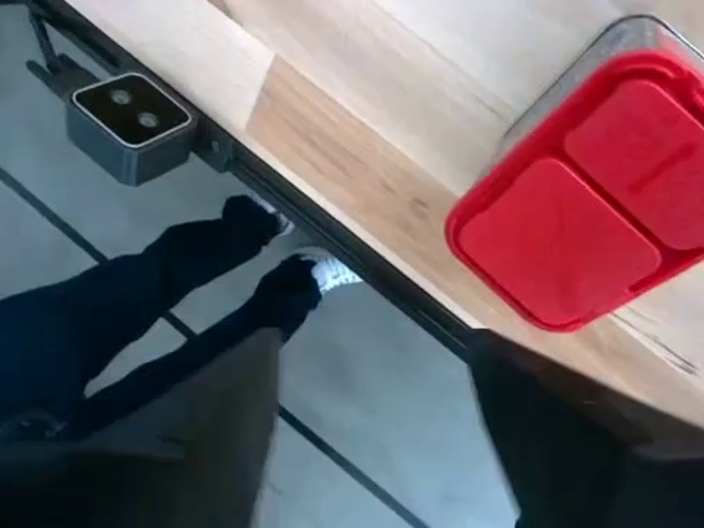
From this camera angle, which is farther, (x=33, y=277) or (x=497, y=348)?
(x=33, y=277)

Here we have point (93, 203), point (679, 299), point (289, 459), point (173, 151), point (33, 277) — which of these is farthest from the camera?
point (33, 277)

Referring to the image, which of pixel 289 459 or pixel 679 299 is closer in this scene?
pixel 679 299

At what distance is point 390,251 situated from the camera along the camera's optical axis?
24.7cm

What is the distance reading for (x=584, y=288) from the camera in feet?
0.402

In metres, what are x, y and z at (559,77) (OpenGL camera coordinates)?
(0.075, 0.068, -0.174)

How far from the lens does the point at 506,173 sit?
0.384 ft

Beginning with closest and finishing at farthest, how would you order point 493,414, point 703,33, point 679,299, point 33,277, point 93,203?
1. point 493,414
2. point 703,33
3. point 679,299
4. point 93,203
5. point 33,277

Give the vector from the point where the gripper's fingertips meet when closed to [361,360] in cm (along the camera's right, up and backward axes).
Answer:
(1.9, -25.1, -122.9)

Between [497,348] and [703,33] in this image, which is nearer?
[497,348]

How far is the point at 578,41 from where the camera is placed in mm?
167

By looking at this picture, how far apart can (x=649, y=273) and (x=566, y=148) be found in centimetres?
3.6

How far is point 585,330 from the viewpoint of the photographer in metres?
0.227

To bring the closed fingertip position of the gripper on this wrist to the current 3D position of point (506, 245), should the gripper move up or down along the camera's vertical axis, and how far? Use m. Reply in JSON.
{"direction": "up", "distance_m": 0.024}

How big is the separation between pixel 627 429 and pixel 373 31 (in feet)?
0.583

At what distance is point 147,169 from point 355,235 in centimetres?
10.9

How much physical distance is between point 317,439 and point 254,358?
166.6 centimetres

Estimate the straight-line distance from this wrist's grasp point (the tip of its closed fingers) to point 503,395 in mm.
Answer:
30

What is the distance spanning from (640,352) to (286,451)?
1.682m

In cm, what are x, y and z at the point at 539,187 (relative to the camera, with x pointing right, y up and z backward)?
(4.5, 1.8, -11.5)

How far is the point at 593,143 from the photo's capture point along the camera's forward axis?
0.345ft

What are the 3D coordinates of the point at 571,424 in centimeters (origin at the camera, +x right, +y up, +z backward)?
(3.2, -2.3, -7.0)

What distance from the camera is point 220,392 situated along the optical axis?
71 millimetres

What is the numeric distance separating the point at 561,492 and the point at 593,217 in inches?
2.59

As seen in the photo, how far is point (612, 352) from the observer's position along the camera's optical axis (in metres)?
0.227

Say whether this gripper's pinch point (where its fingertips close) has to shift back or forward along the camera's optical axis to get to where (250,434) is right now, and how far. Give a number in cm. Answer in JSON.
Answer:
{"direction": "back", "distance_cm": 3.0}

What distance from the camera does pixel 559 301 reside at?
0.127 m
